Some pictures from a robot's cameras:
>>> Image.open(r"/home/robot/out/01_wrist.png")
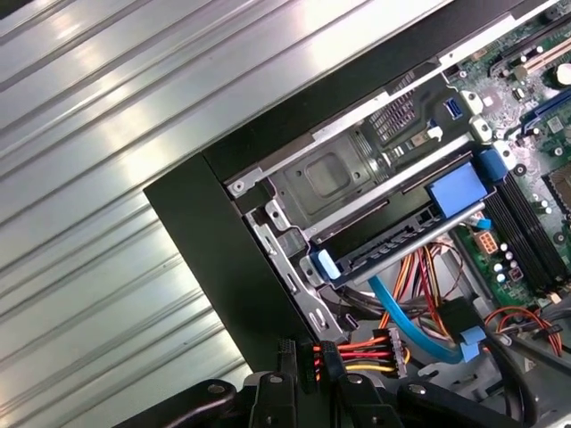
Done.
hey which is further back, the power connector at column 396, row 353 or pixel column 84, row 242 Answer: pixel column 84, row 242
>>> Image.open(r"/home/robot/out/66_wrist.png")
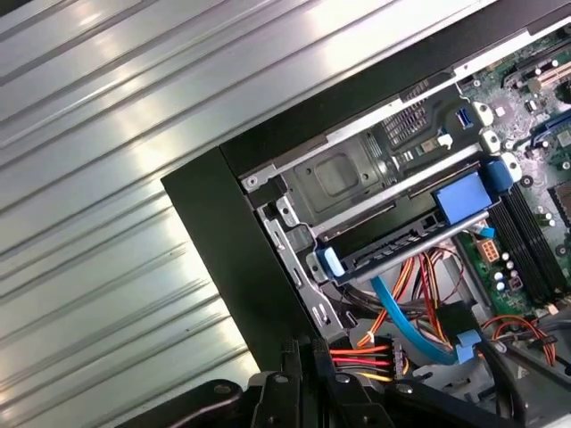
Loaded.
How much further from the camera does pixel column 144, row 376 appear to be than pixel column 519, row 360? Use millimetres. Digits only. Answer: 61
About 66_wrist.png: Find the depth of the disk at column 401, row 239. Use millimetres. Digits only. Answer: 201
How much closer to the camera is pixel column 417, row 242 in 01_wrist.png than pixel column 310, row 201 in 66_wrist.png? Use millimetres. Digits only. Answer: 151
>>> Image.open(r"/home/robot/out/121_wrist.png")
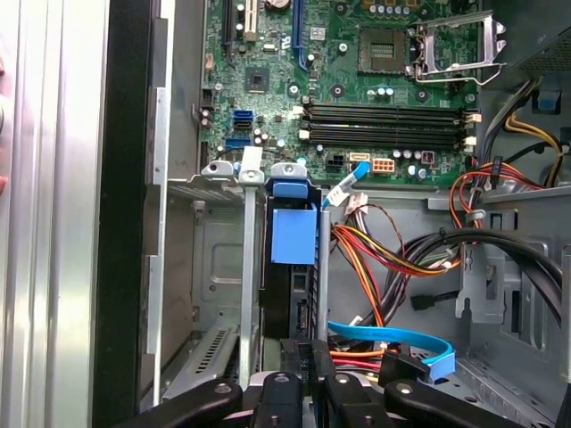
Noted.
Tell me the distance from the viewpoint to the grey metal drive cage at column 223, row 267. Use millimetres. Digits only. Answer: 321
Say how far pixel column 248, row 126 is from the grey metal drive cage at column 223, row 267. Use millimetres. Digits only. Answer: 127
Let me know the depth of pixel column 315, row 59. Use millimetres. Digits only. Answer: 311
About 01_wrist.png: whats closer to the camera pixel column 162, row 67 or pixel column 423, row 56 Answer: pixel column 423, row 56
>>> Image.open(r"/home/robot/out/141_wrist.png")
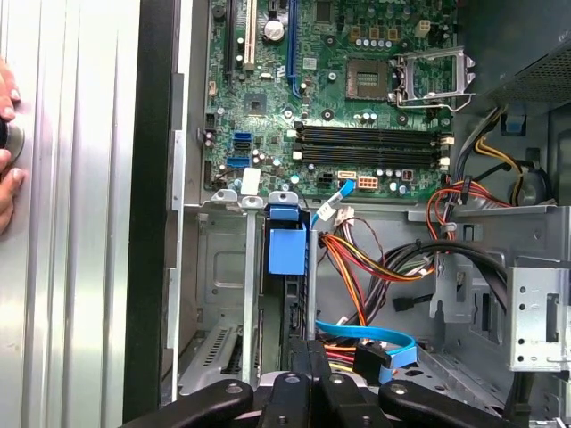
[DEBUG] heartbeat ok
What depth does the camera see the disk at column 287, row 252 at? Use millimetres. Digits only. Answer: 205
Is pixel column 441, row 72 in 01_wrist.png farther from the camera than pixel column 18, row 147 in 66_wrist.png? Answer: no
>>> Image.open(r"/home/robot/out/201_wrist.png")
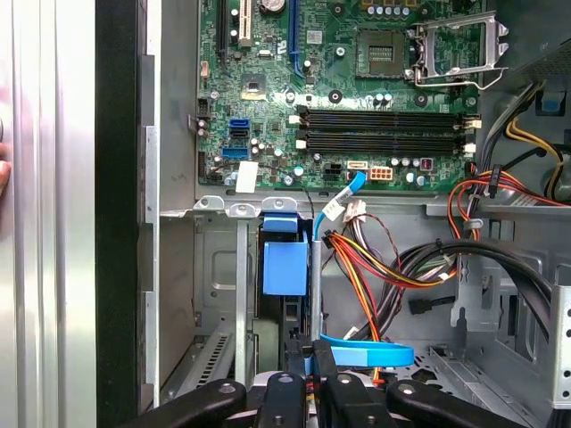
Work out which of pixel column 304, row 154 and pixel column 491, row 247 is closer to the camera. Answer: pixel column 491, row 247
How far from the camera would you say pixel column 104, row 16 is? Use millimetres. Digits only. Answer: 151
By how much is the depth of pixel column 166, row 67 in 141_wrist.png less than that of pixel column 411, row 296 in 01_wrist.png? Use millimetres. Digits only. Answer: 126
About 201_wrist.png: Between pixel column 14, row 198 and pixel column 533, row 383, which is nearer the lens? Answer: pixel column 533, row 383
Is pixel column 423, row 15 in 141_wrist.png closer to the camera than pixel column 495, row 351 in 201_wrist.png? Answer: no
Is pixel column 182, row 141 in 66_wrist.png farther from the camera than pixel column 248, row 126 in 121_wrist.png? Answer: yes
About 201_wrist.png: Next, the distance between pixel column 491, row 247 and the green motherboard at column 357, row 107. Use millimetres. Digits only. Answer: 155
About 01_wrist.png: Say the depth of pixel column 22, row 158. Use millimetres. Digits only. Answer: 349
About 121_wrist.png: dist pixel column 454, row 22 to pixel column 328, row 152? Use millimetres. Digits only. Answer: 155
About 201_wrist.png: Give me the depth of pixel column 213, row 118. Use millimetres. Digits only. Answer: 306
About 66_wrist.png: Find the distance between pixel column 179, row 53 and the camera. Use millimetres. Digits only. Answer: 355
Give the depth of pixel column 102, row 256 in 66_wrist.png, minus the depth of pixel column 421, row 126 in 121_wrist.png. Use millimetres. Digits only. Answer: 55
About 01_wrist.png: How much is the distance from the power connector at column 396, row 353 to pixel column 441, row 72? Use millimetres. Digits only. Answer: 150
